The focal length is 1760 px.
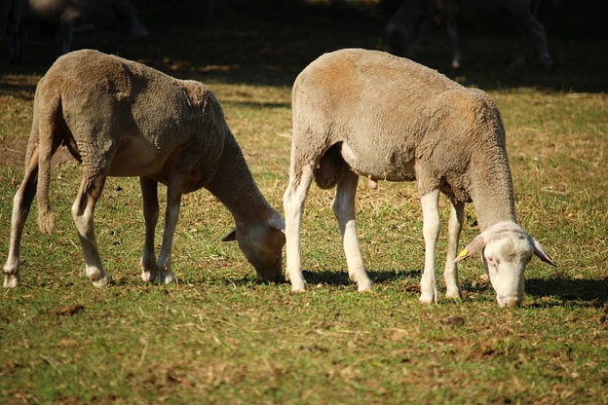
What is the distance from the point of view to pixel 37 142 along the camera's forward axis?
1199 centimetres

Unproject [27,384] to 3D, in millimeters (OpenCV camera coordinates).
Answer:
(-1390, 915, 8861)

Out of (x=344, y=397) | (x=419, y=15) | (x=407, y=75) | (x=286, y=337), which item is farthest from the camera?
(x=419, y=15)

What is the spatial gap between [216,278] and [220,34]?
27462 mm

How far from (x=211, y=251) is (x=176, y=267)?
103 cm

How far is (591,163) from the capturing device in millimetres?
22449

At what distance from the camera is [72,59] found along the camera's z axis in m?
11.8

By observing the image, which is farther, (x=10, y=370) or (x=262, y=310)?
(x=262, y=310)

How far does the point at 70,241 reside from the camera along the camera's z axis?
15.1 meters

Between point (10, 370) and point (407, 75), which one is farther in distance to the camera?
point (407, 75)

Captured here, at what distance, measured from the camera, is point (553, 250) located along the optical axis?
15701 mm

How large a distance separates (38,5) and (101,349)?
21270 mm

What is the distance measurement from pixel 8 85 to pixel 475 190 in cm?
1612

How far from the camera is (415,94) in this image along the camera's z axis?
12296 mm

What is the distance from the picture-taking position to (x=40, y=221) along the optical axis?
37.5 ft

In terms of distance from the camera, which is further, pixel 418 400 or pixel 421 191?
pixel 421 191

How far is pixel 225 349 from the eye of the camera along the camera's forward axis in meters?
9.84

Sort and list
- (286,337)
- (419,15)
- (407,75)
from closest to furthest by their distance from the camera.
(286,337)
(407,75)
(419,15)

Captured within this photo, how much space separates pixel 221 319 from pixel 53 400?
2.49m

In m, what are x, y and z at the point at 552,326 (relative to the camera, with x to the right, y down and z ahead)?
(1.63, 0.81, 11.49)

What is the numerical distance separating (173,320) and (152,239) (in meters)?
2.43

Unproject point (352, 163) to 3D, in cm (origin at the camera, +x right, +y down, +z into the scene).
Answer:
(35, -29, 1272)

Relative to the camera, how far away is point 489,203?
467 inches
